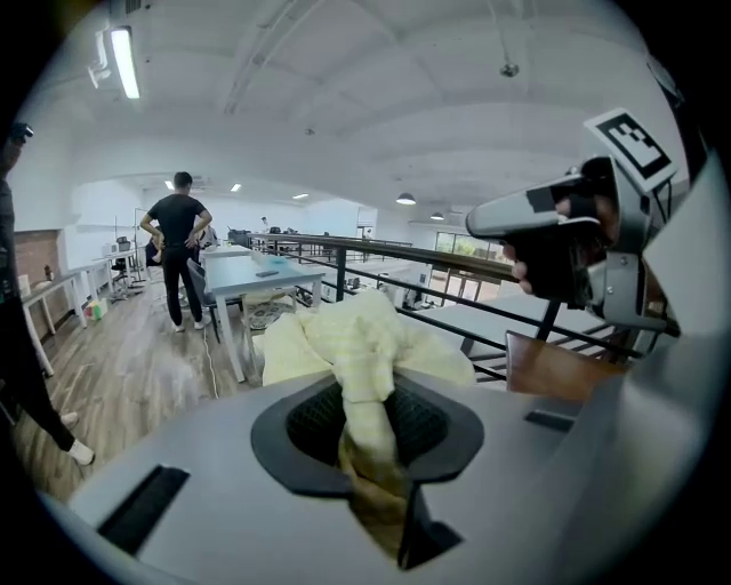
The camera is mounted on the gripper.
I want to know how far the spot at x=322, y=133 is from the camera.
Approximately 10.2 feet
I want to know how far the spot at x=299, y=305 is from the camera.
Approximately 6.6 feet
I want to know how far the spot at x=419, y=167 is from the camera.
Approximately 14.1 feet
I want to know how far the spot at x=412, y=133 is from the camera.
Approximately 9.6 feet
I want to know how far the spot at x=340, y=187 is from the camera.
Approximately 13.5 feet
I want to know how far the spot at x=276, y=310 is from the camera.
Approximately 4.1 feet
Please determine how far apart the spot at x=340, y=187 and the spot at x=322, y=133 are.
Approximately 4.7 feet
